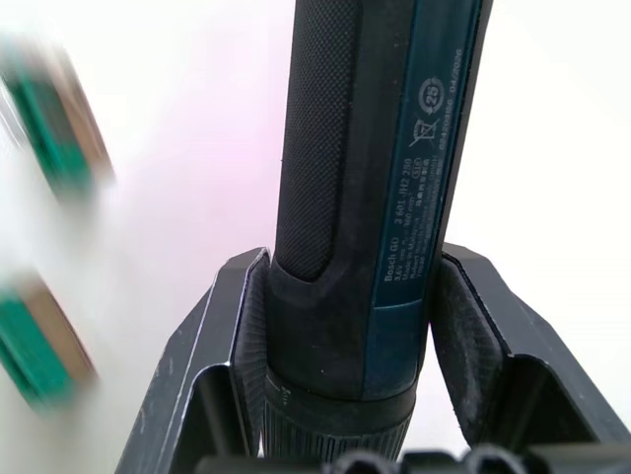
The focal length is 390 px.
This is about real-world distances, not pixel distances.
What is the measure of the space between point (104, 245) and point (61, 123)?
0.046 meters

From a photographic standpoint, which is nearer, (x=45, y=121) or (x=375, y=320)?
(x=375, y=320)

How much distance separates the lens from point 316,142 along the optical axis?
0.066m

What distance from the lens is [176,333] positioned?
0.066m

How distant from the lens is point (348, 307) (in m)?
0.072

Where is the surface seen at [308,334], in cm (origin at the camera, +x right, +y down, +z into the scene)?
(-0.2, 2.0, 7.6)

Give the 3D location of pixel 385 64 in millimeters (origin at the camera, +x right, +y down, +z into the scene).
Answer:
(11, -26, 60)

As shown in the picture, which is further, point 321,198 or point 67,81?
point 67,81

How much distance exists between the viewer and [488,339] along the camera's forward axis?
0.204 feet

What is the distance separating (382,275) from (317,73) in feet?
0.119

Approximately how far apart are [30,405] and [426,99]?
0.184 meters

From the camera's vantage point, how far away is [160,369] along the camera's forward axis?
61mm

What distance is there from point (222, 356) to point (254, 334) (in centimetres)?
1.3

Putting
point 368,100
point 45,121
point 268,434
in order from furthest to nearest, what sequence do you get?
point 45,121, point 268,434, point 368,100

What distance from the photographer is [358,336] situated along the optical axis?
0.243 feet

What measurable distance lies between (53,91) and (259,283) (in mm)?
119

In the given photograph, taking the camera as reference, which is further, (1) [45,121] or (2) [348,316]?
(1) [45,121]

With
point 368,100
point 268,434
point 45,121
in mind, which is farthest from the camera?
point 45,121

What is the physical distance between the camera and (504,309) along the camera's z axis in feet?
0.214

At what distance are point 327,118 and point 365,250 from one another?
0.023 metres

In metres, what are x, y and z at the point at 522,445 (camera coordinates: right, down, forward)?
(0.032, 0.033, 0.060)

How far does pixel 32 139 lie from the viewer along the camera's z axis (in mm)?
136

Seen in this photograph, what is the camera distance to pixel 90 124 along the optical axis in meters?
0.143
